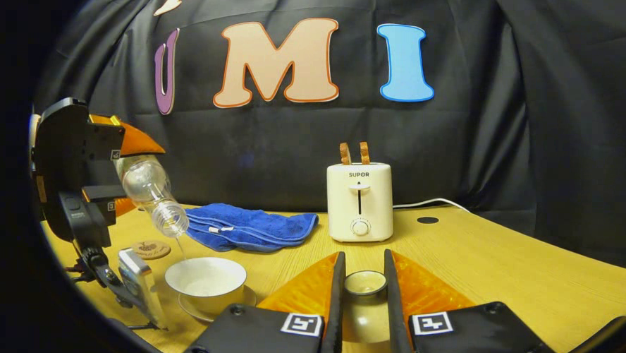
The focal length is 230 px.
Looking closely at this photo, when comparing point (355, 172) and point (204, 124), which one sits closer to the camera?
point (355, 172)

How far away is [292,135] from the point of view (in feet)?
2.236

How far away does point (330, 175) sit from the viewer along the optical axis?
0.470 meters

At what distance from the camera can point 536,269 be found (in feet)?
0.621

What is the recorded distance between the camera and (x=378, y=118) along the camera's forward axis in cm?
65.2

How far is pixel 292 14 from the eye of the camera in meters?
0.613

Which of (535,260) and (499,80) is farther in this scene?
(499,80)

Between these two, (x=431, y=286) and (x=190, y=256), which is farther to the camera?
(x=190, y=256)

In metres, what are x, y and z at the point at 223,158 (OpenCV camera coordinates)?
(-0.298, -0.059, 0.712)

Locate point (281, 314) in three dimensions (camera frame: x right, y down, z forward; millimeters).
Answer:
(-16, 61, 74)

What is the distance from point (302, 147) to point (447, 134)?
1.507 ft

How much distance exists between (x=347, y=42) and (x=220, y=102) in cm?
46.9

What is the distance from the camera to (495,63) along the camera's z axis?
519 mm

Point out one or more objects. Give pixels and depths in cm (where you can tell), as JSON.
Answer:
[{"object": "wooden table", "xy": [514, 278], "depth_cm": 19.5}, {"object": "cream toaster", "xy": [358, 200], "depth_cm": 44.2}, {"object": "bottle", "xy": [154, 200]}, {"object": "teacup lid", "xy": [364, 283], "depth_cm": 11.7}, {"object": "white teacup", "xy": [206, 282], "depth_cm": 19.9}]

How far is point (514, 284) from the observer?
0.184 meters

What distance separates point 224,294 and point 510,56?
3.418 ft

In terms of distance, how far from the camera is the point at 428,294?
3.26 inches

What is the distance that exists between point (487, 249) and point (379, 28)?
801 mm
